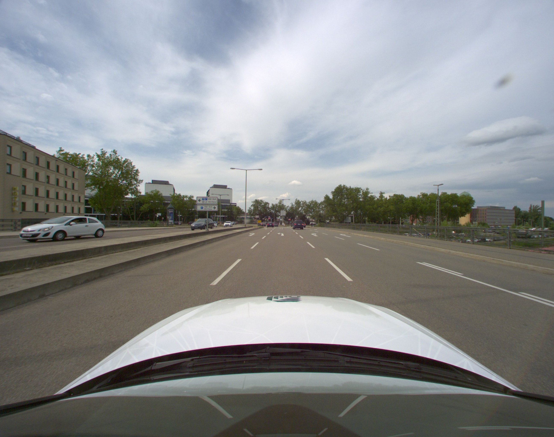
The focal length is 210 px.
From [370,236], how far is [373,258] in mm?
12011

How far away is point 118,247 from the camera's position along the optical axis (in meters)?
7.90

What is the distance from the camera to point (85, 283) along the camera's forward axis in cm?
505

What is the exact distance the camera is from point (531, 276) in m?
6.12

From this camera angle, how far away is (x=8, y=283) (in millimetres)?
4155

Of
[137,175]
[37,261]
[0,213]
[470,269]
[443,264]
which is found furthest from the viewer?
[137,175]

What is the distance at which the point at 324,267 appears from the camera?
21.5 ft

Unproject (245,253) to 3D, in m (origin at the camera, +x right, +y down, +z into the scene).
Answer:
(-1.60, 1.59, 9.24)

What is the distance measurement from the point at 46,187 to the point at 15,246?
44.9 meters

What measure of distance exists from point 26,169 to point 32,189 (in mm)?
3443

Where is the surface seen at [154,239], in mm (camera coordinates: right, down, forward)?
(-6156, 1084, 10084)

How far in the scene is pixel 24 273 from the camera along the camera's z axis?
15.6ft

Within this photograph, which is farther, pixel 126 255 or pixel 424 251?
pixel 424 251

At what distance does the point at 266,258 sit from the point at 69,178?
62418 mm

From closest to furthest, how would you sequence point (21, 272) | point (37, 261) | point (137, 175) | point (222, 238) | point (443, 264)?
1. point (21, 272)
2. point (37, 261)
3. point (443, 264)
4. point (222, 238)
5. point (137, 175)

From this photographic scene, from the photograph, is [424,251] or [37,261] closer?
[37,261]

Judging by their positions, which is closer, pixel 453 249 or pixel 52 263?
pixel 52 263

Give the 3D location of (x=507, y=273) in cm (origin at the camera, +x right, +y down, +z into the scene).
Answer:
(693, 170, 635)

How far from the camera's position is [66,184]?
4627 centimetres

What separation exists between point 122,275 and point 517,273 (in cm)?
1171

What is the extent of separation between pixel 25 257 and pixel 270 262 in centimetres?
647

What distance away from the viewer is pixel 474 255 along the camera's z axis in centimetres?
891

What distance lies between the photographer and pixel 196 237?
14115 mm
